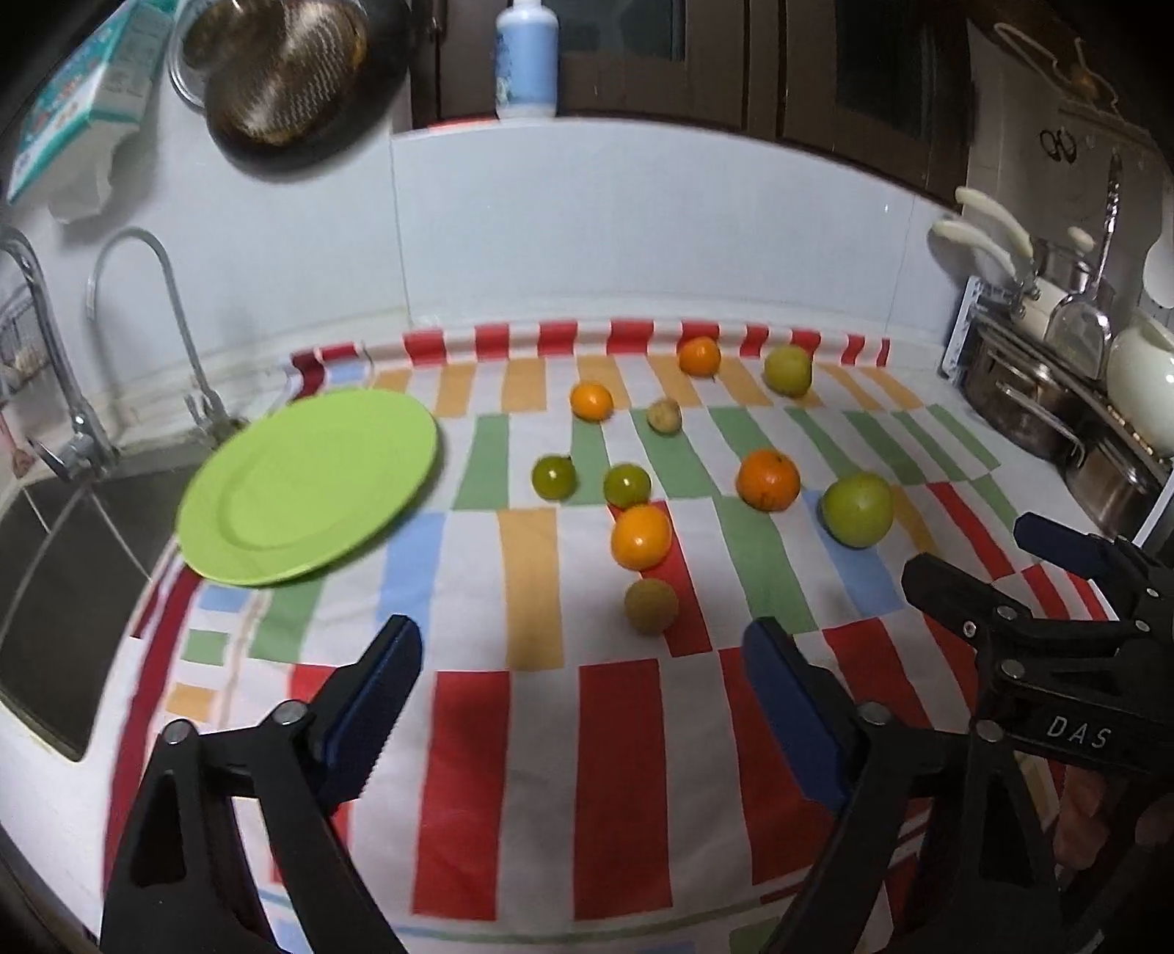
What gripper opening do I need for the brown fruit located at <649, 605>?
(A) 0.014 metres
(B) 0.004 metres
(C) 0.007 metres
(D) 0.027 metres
(D)

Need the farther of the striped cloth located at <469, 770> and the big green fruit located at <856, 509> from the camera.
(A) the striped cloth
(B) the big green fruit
(B)

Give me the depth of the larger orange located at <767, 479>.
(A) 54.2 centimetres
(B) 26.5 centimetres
(B)

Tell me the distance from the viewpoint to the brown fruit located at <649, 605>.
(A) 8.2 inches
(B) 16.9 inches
(A)

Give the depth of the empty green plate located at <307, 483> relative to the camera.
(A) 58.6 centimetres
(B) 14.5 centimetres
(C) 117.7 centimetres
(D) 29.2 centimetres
(D)

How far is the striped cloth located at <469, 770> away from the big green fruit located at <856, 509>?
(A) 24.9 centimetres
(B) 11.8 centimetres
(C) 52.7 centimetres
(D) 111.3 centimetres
(A)

